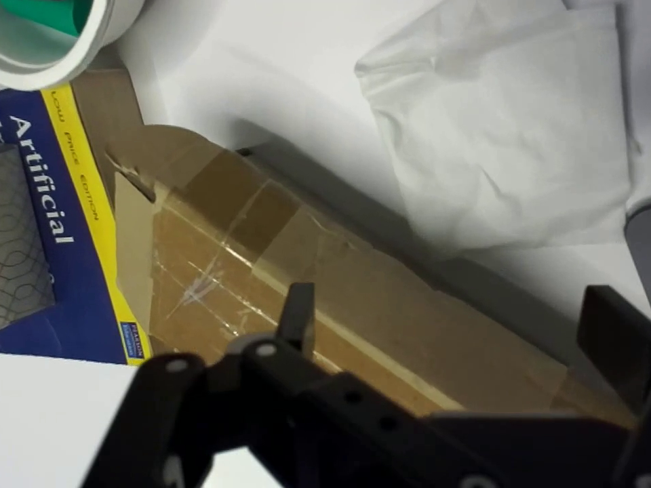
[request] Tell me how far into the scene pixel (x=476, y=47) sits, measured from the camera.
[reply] 21.9 centimetres
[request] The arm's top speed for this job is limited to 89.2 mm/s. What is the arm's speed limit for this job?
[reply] 89.2 mm/s
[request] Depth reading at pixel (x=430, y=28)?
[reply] 22.4 centimetres
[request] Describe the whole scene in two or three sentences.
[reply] A black gripper reaches in from the bottom of the view, over a brown piece of cardboard covered with tape. A blue and yellow book lies on the left, below a white round container with something green inside. A folded white napkin or cloth rests on a white surface at the upper right.
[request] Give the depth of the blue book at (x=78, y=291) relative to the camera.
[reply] 34.1 centimetres
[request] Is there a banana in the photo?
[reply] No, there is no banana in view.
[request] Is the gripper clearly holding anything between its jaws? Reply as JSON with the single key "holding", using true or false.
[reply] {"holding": false}
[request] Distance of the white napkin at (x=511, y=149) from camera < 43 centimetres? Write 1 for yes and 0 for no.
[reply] 1
